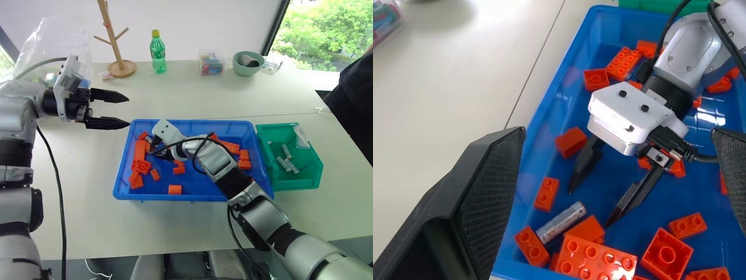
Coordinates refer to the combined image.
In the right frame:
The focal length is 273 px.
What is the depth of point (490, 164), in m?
0.071
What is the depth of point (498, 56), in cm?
40.2
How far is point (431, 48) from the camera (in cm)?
41.8
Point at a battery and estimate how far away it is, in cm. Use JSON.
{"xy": [560, 221], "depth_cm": 22.2}
